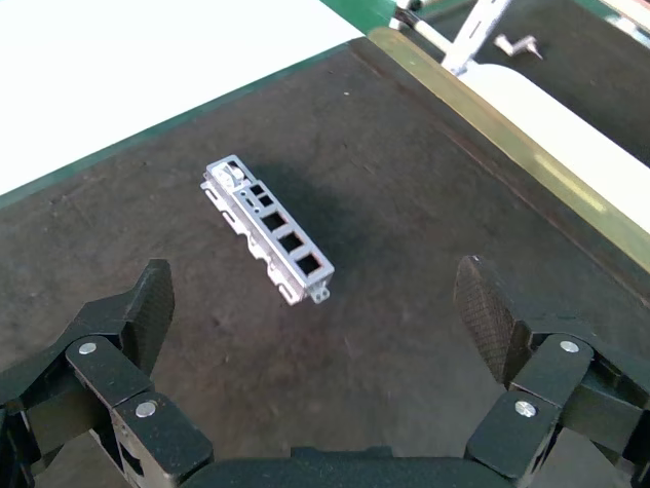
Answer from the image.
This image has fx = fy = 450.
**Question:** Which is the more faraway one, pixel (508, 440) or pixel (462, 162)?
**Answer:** pixel (462, 162)

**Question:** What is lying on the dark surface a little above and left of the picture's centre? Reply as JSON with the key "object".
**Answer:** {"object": "silvery metal bracket with rectangular openings"}

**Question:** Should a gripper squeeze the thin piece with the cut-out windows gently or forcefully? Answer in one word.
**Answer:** Gently

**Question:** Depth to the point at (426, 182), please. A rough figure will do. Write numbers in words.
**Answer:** thirty-five centimetres

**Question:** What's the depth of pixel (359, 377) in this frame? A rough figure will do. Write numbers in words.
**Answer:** twenty-five centimetres

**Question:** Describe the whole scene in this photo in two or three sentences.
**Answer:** A silvery metal part with a row of rectangular openings lies on a dark, scuffed surface. Two black gripper fingers reach in from the lower corners, and a yellowish strip crosses the upper right. Bright white areas appear at the upper left and right, with some more pale items in the top right.

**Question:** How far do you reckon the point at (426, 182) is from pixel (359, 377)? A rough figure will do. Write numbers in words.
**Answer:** sixteen centimetres

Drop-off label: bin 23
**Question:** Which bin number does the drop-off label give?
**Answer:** The label gives bin 23.

